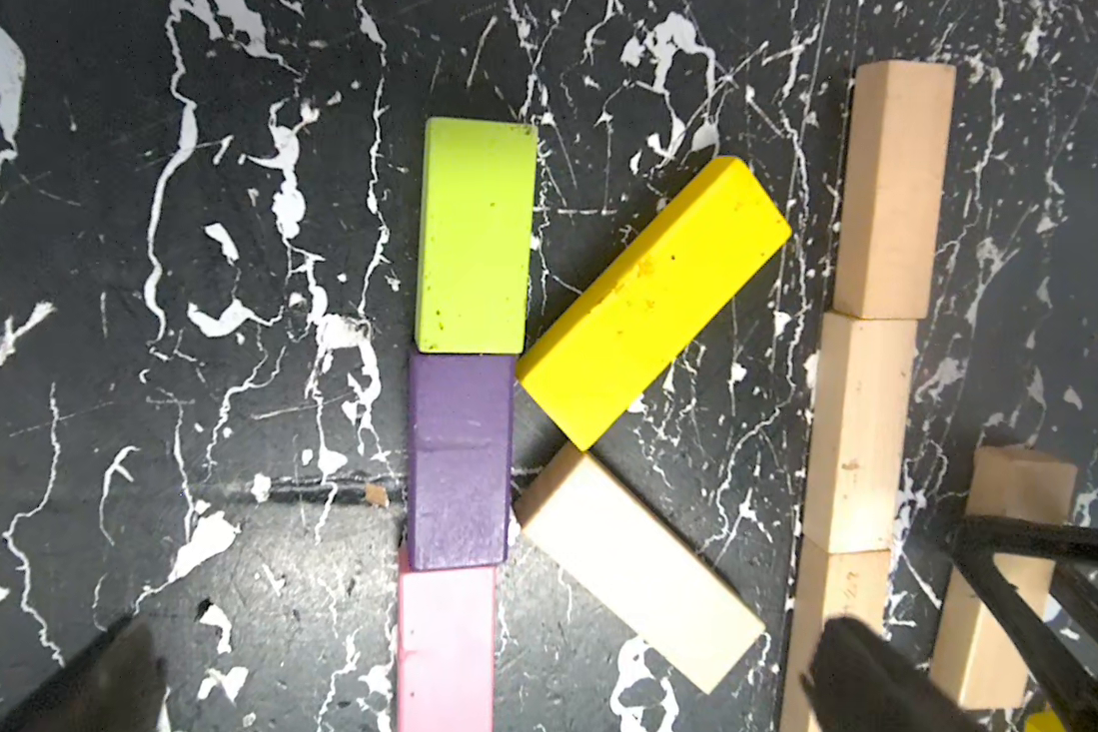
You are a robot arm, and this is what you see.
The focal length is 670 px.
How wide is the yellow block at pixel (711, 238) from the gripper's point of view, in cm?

3.3 centimetres

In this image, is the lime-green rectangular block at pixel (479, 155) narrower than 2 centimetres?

no

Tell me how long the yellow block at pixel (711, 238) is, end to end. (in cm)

8.9 centimetres

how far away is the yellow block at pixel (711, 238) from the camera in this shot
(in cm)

19.9 centimetres

